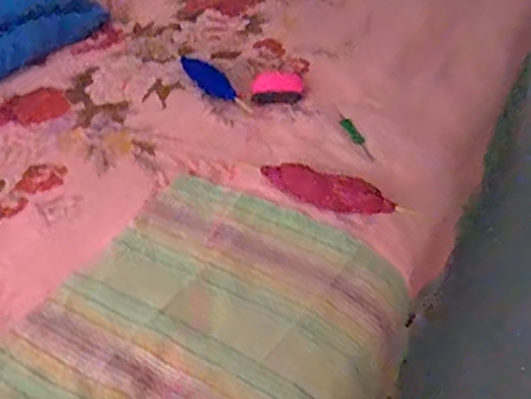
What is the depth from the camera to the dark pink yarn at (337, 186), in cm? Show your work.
Edge pixels: (260, 171), (397, 205)
Actual size across the view: about 17.8 cm
Size in pixels = sqrt((397 - 260)^2 + (205 - 171)^2) = 141 px
Focal length: about 620 px
Distance from the camera = focal length * actual size / size in pixels = 620 * 17.8 / 141 = 78.3 cm
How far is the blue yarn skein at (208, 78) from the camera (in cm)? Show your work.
Edge pixels: (184, 56), (233, 100)
Actual size across the view: about 11.4 cm
Size in pixels = sqrt((233 - 184)^2 + (100 - 56)^2) = 66 px
Distance from the camera = focal length * actual size / size in pixels = 620 * 11.4 / 66 = 107.1 cm
